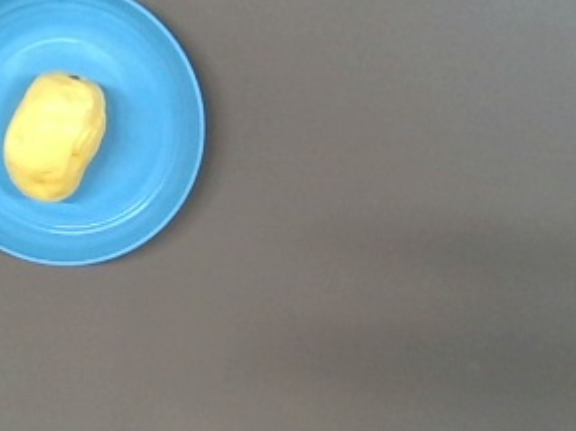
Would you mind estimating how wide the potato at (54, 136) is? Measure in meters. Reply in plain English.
About 0.060 m, judging by the image.
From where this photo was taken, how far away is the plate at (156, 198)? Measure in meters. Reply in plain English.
It's 0.553 m away.
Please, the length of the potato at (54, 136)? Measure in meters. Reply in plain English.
It measures roughly 0.088 m.
